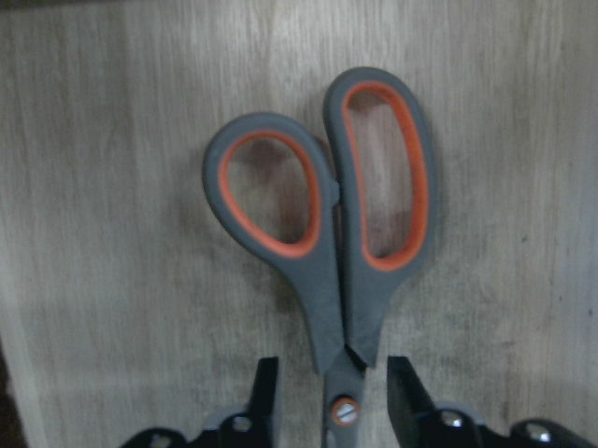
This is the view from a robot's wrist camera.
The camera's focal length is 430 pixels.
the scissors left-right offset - 0.4 centimeters right
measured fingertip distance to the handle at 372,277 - 4.2 centimeters
